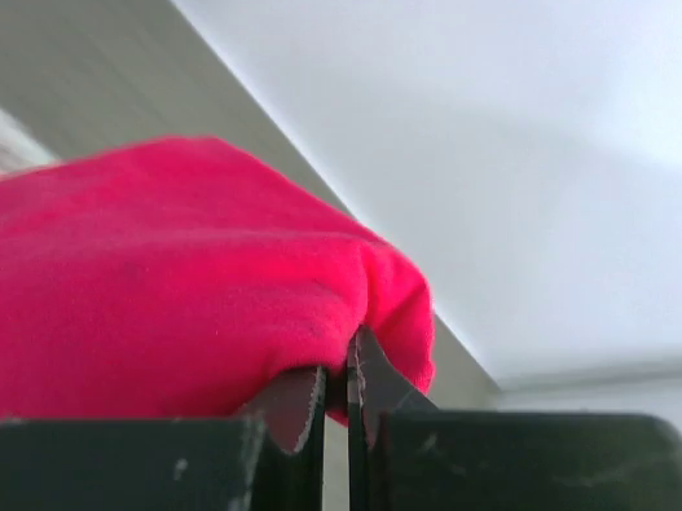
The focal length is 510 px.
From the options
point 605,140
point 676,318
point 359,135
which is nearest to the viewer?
point 605,140

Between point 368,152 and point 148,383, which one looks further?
point 368,152

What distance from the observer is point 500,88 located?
0.669 meters

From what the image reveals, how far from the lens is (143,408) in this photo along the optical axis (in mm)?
109

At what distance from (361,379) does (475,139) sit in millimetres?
694

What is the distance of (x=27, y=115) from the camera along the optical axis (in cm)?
49.3

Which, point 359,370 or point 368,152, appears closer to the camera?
point 359,370

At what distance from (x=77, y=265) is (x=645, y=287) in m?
0.919

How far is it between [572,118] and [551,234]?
0.699ft

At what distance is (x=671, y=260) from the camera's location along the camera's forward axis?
783 mm

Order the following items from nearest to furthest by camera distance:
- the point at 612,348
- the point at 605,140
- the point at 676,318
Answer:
the point at 605,140
the point at 676,318
the point at 612,348

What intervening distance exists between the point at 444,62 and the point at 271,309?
0.630 meters

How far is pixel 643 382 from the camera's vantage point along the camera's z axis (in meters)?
0.984

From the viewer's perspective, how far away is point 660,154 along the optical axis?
2.191ft

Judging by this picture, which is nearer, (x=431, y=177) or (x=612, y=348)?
(x=431, y=177)

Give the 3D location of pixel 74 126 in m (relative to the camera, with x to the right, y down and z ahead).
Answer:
(-0.274, -0.133, 0.527)

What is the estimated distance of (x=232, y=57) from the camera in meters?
0.751

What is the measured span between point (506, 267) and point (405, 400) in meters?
0.863

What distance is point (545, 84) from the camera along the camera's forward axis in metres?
0.647

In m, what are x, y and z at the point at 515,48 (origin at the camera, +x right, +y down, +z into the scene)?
(0.217, -0.257, 0.627)

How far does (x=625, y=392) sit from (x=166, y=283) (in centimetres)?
110.2

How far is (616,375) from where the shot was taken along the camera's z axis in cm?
102.1

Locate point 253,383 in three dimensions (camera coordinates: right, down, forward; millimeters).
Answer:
(-18, 27, 106)
